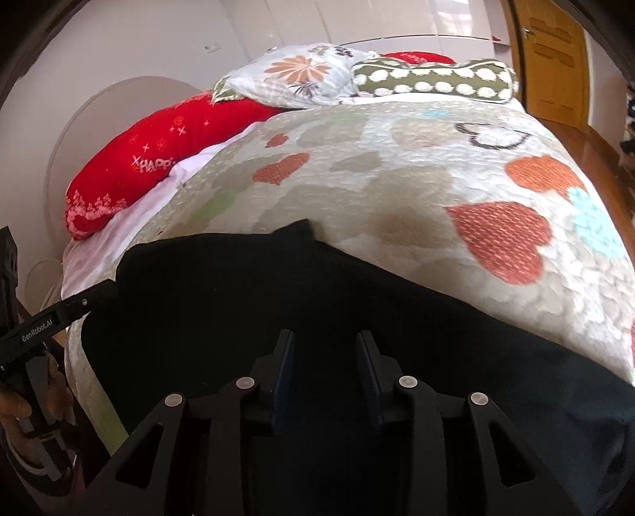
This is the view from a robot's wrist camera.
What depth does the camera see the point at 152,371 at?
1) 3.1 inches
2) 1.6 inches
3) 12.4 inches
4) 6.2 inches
4
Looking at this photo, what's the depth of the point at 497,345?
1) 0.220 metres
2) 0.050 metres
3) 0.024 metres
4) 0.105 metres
4
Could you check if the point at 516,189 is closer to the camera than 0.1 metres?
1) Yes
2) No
2
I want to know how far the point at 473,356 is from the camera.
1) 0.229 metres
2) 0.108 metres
2
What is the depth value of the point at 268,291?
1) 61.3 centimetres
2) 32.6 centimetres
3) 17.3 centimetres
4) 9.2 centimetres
3
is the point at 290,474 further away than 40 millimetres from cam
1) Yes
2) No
1
